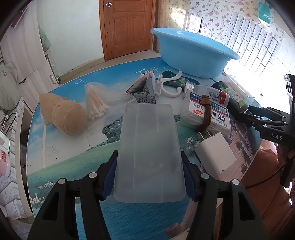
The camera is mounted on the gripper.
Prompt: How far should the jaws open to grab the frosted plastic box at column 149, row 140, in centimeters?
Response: It's about 5.7 centimeters across.

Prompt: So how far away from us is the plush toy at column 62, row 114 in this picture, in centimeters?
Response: About 10.7 centimeters.

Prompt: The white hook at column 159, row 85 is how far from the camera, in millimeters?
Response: I'd estimate 186 millimeters.

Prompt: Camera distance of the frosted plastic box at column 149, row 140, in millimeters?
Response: It's about 107 millimeters away.

